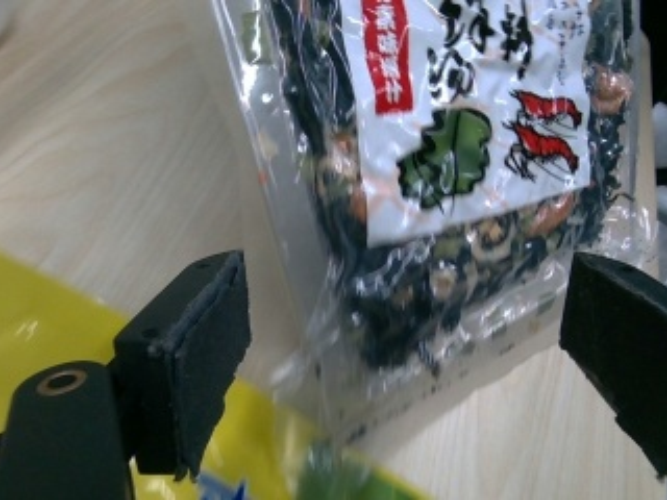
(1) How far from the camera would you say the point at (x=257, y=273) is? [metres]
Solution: 0.162 m.
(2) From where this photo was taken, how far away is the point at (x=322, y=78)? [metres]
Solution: 0.111 m.
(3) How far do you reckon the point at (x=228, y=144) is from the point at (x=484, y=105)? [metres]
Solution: 0.102 m.
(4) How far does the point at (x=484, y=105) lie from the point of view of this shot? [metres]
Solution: 0.131 m.
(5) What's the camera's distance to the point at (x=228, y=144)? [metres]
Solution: 0.185 m.
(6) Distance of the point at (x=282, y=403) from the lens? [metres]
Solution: 0.128 m.
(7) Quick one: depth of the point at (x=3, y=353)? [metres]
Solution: 0.113 m.
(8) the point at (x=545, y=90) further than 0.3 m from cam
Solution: No.
